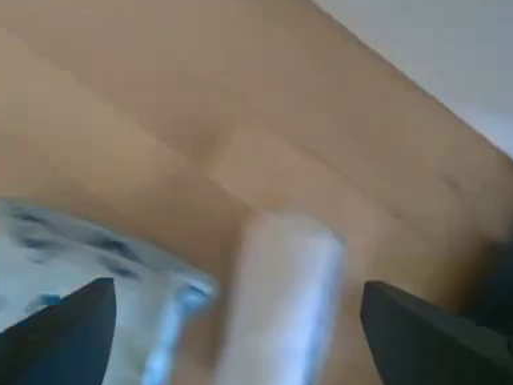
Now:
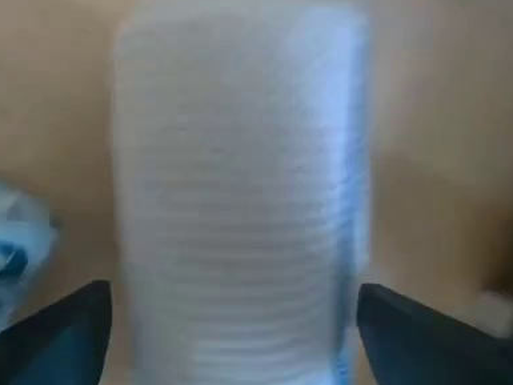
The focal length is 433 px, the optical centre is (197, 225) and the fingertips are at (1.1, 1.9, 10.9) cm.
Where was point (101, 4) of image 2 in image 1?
[242, 200]
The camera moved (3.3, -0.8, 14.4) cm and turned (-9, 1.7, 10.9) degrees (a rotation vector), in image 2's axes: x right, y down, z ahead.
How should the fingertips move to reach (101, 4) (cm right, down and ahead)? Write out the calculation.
Same point in image 1: (242, 200)
Lens distortion: small
With the camera's turn undone = (242, 200) rotated by (9, -1.7, -10.9) degrees = (218, 124)
Disparity in y = 124 - 4 = 120 px
Pixels from centre = 124 - 225 = -101 px
Depth = (focal length × move down - pixels from centre × move ahead) / disparity = (433 × (-0.8) - (-101) × 14.4) / 120 = (-346.4 - (-1454.4)) / 120 = 1108 / 120 = 9.2 cm
Right of the camera = (x - centre x) × depth / focal length = (101 - 197) × 9.2 / 433 = -2.0 cm
Down from the camera = (y - centre y) × depth / focal length = (4 - 225) × 9.2 / 433 = -4.7 cm
Offset = (right, down, depth) - fingertips = (-2.0, -4.7, 9.2) - (1.1, 1.9, 10.9) = (-3.1, -6.6, -1.7) cm
Would closing now pinch that exact spot? no
